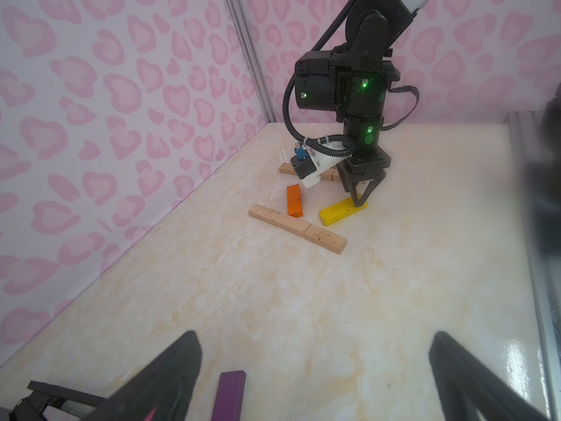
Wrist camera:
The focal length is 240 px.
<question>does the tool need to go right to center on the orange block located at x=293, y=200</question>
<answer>No</answer>
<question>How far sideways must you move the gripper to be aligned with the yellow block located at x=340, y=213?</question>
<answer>Right: 4.8 cm</answer>
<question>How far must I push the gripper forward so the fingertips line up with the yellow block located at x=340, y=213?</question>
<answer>33.3 cm</answer>
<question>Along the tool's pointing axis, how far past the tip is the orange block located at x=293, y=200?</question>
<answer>38.9 cm</answer>
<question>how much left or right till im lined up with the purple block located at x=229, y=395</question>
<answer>Left: 10.0 cm</answer>
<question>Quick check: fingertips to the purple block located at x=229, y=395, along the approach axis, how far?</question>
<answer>9.1 cm</answer>
